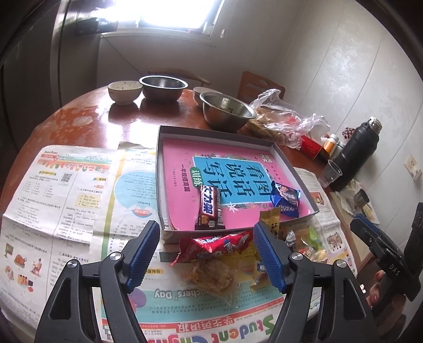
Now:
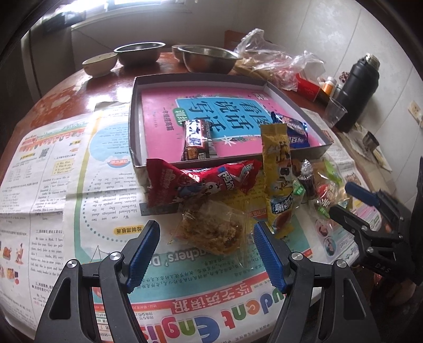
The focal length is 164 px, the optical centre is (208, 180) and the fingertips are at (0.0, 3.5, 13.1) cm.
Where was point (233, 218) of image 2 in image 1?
[229, 273]
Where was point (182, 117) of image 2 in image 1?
[197, 178]
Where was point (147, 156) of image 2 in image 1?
[167, 214]
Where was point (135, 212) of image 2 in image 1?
[155, 258]
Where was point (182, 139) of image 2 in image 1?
[197, 203]
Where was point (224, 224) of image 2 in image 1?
[222, 278]
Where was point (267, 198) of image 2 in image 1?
[255, 259]
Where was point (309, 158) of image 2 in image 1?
[296, 224]
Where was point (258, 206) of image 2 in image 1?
[248, 263]
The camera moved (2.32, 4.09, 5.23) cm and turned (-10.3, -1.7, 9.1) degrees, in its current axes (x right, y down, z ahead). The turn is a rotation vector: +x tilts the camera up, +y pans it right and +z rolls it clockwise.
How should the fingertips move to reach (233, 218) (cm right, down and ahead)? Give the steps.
In image 1: (229, 273)
Lens distortion: too large to triangulate
Depth by eye ~ 12.9 cm
Right of the camera = (x - centre x) * depth / focal length = (233 - 208) * 12.9 / 164 = 2.0 cm
Down from the camera = (y - centre y) * depth / focal length = (218 - 180) * 12.9 / 164 = 3.0 cm
From the fingertips = (right, down, depth) - fingertips = (2.0, 3.0, 12.9) - (0.0, 3.5, 13.1) = (2.0, -0.5, -0.2) cm
Between the fingers? maybe
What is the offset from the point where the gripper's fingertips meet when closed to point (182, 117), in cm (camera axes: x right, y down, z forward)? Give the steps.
In image 1: (197, 178)
Lens distortion: too large to triangulate
Depth by eye ~ 22.3 cm
Right of the camera ~ -3.7 cm
Down from the camera ~ -9.2 cm
From the fingertips = (right, down, depth) - fingertips = (-3.7, -9.2, 22.3) - (0.0, 3.5, 13.1) = (-3.7, -12.7, 9.2) cm
Between the fingers? no
